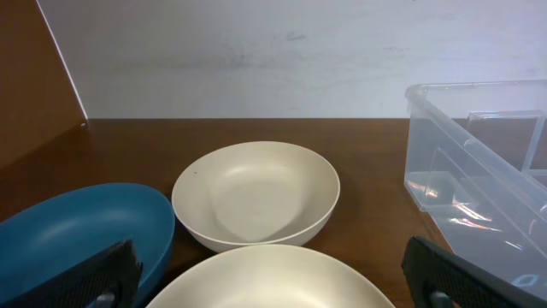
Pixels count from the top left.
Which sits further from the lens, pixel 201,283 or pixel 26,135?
pixel 26,135
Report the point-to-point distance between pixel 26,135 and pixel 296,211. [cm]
56.3
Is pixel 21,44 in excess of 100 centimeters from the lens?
No
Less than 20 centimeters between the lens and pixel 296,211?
No
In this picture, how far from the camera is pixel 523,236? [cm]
19.9
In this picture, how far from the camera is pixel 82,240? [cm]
32.6
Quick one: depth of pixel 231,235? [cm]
33.0
